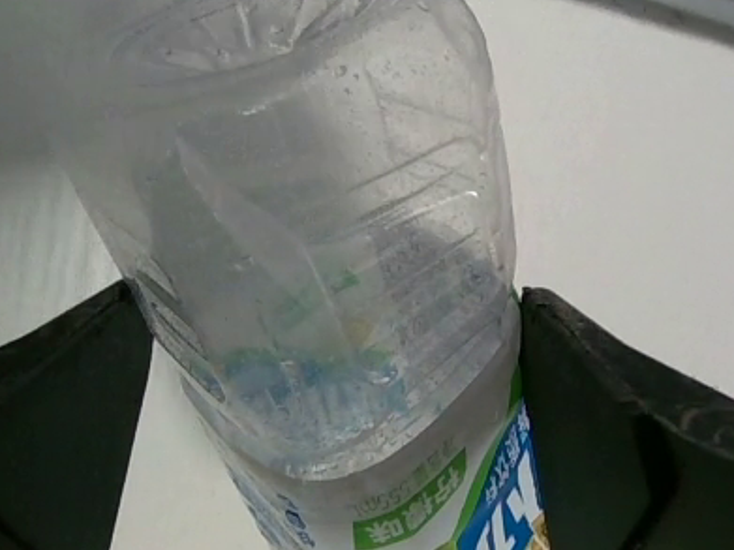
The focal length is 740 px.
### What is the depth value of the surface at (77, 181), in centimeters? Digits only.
17

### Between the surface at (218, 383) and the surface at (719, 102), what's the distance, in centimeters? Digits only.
22

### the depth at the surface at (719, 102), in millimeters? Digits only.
263

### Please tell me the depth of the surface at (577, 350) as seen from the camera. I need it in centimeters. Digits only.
11

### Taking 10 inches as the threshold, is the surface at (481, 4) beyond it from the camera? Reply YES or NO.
NO.

